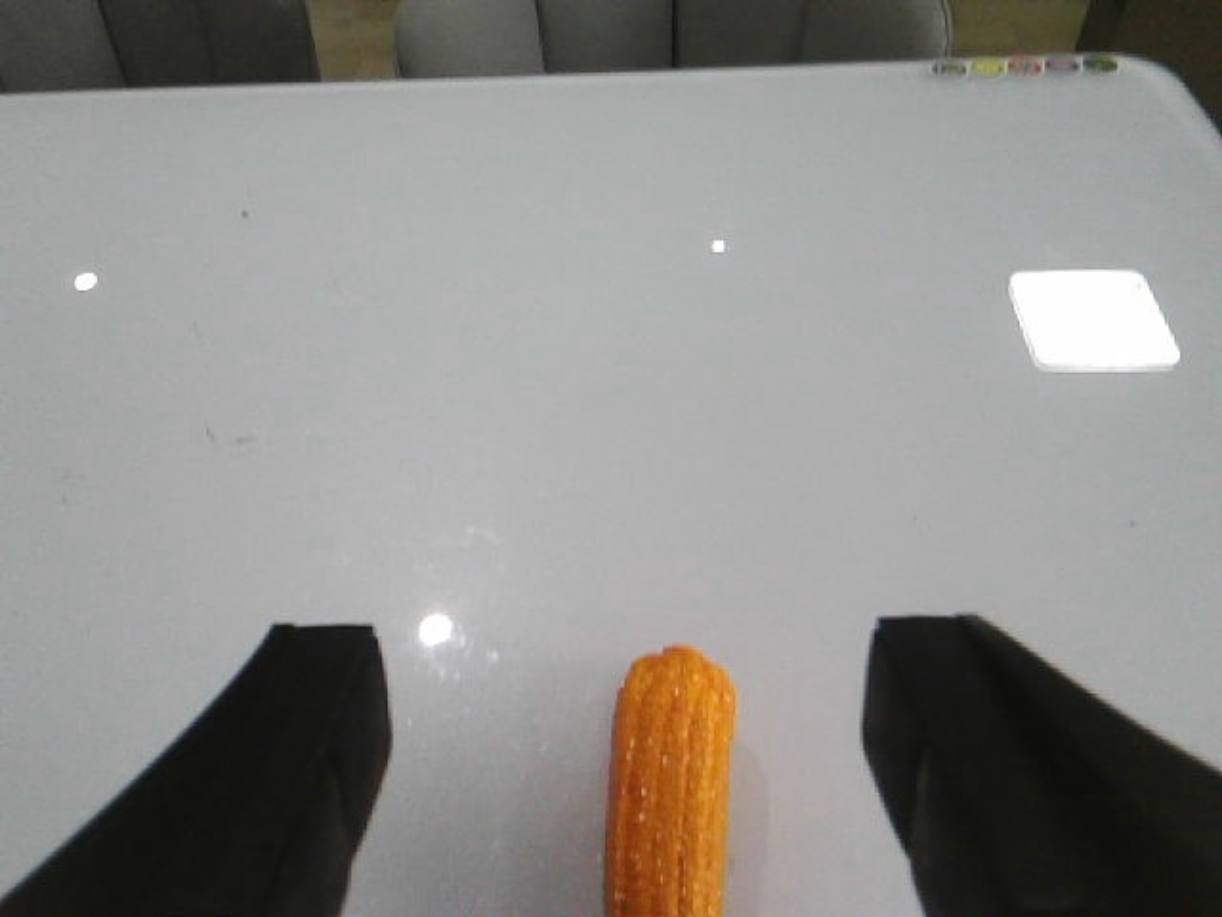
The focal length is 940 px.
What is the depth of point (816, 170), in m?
0.655
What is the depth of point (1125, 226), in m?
0.594
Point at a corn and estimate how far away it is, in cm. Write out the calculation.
Position in the image: (669, 803)
Endpoints: (611, 779), (727, 787)
Span in the image = sqrt((727 - 611)^2 + (787 - 779)^2) = 116 px
True span: about 4.2 cm
Distance = focal length * true span / span in the image = 940 * 4.2 / 116 = 34.0 cm
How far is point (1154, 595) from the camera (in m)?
0.421
